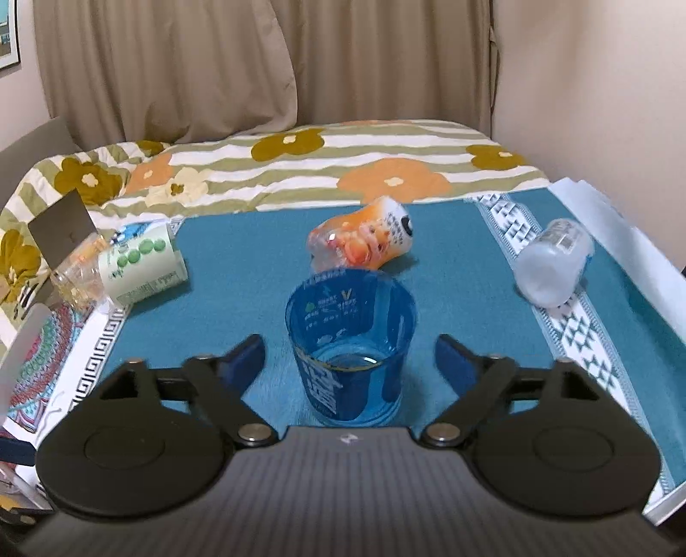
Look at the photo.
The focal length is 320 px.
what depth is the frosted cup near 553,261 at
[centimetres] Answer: Close to 21.7 cm.
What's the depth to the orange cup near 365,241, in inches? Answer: Looks like 9.9 in.
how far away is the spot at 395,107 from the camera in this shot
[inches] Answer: Its depth is about 52.1 in.
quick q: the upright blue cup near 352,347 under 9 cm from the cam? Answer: no
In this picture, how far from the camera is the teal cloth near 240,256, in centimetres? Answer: I'd say 33.3 cm.
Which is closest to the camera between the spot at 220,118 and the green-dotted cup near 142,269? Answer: That's the green-dotted cup near 142,269.
